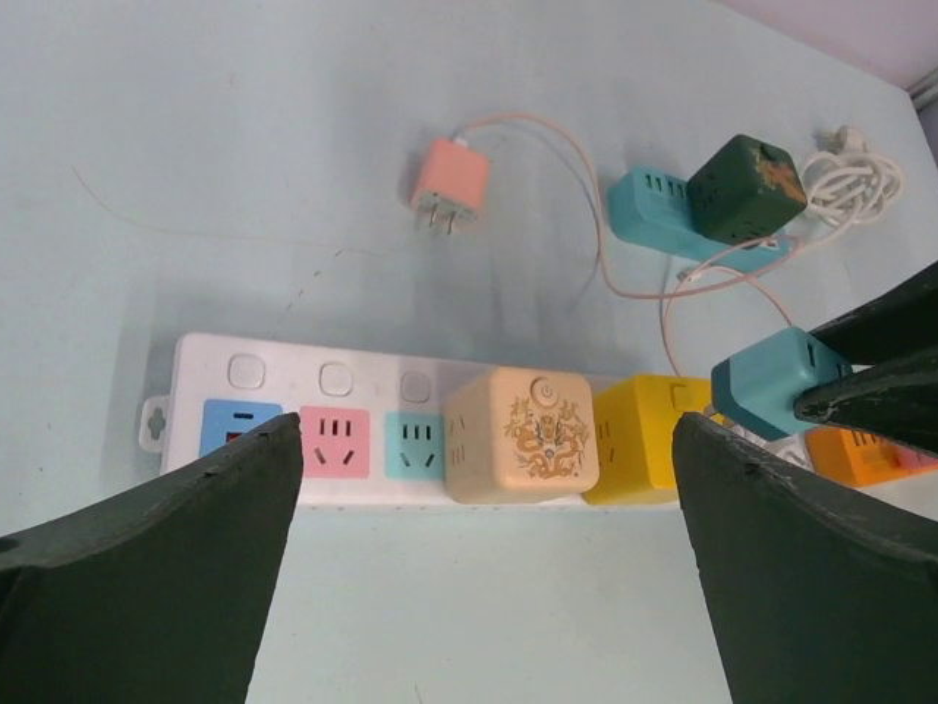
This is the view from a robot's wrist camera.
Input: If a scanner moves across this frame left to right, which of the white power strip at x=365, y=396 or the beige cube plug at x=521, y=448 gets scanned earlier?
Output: The white power strip.
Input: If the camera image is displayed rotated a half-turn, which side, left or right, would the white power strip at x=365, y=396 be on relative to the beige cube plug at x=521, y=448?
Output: Right.
